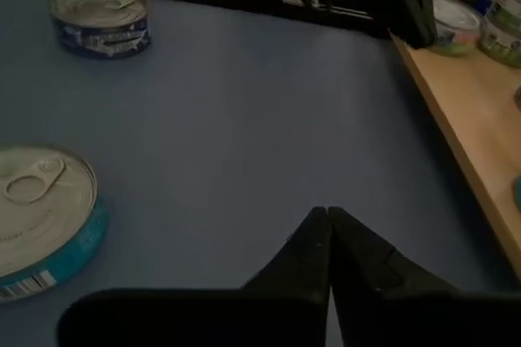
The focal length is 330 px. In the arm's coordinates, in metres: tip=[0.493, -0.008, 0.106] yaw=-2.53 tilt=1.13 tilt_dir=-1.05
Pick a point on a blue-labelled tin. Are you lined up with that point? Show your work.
Blue-labelled tin: pixel (99, 12)
Going straight down, the gripper lands at: (274, 330)
Gap right in the image: about -0.183 m
Gap up in the image: about 0.251 m
Image right, in the arm's axes = (cos(yaw), sin(yaw)) = (cos(-2.53), sin(-2.53)) = (-0.819, -0.574)
Image up, in the arm's axes = (-sin(yaw), cos(yaw)) = (0.574, -0.819)
Move = gap right * image right + gap up * image up = -0.183 * (-0.819, -0.574) + 0.251 * (0.574, -0.819) = (0.294, -0.101) m
Target = tip + move = (0.493, -0.008) + (0.294, -0.101) = (0.787, -0.109) m
Length of the move = sqrt(0.294^2 + (-0.101)^2) = 0.311 m
Lined up (within 0.02 m)? 0.311 >= 0.02, so no
